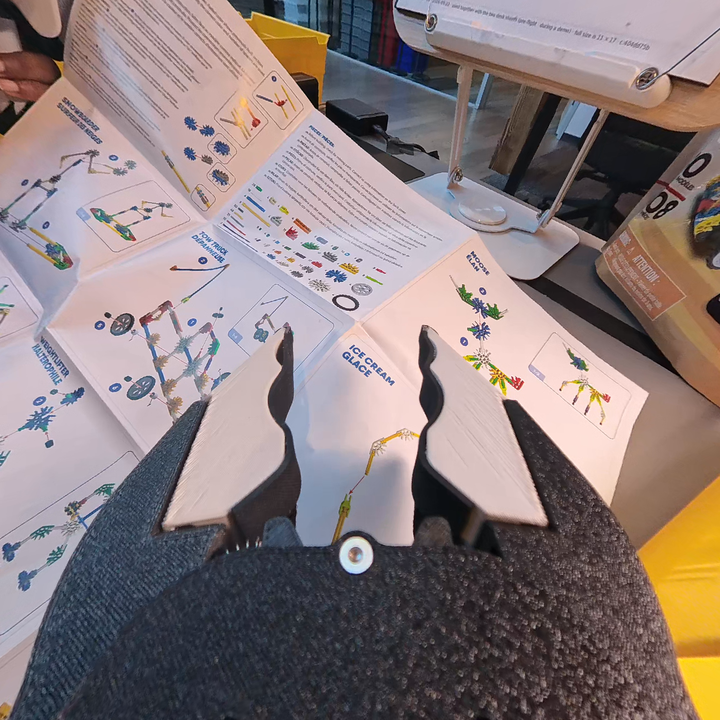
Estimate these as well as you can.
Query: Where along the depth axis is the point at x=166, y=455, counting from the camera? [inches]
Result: 2.9 in.
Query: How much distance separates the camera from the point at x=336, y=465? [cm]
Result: 16.3 cm.
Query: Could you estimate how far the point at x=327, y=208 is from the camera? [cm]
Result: 27.7 cm.
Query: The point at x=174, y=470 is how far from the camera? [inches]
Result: 2.7 in.
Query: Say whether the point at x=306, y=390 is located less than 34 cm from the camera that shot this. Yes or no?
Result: Yes.
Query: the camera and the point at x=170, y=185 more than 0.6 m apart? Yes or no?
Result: No.
